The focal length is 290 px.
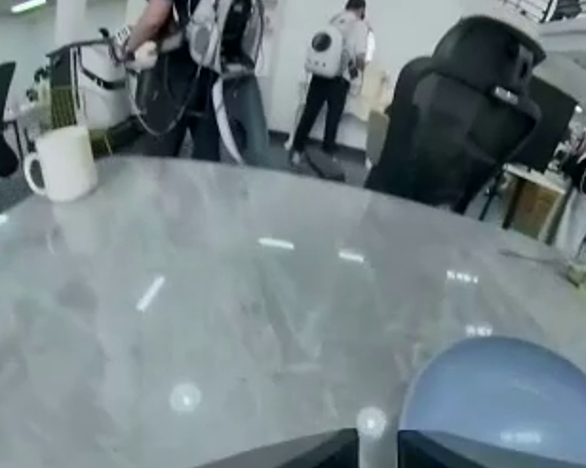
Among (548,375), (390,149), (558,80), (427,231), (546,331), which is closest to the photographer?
(548,375)

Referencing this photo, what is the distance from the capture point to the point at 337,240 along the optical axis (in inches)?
15.26

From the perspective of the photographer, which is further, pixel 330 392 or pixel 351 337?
pixel 351 337

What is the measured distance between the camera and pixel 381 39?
284.1 centimetres

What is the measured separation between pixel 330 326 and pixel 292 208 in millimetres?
238

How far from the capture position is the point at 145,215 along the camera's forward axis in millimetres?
410

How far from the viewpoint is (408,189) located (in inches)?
29.71

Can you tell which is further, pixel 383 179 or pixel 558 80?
pixel 558 80

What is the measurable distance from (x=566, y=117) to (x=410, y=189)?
3.911 feet

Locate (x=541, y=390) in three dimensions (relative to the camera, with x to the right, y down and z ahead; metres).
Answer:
(0.214, 0.136, 0.164)

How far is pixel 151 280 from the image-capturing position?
0.300 metres

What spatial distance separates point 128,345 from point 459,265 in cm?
40.8

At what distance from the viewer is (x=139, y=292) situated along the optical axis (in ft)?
0.936

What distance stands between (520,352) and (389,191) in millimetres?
639

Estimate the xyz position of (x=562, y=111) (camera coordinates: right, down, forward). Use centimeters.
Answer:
(129.2, -72.2, 102.8)

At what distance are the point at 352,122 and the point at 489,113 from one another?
9.441 feet

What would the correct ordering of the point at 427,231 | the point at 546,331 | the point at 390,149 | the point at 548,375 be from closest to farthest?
the point at 548,375 → the point at 546,331 → the point at 427,231 → the point at 390,149

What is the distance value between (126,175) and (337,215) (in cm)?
38.7

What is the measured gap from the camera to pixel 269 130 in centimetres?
351.5

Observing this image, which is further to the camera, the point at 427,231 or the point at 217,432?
the point at 427,231

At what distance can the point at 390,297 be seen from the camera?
0.972ft

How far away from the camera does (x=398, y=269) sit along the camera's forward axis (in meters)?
0.343

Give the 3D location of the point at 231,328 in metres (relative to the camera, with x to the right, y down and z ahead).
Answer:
(-0.057, 0.081, 0.252)
